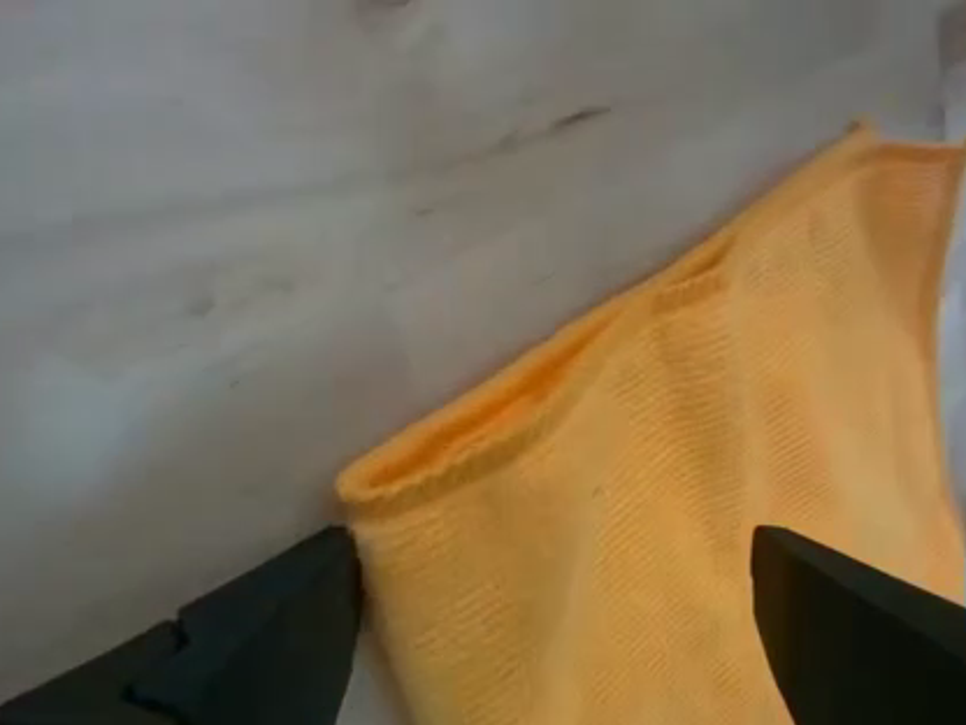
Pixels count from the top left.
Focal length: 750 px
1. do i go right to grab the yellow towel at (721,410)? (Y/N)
Y
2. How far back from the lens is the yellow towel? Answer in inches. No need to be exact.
6 inches
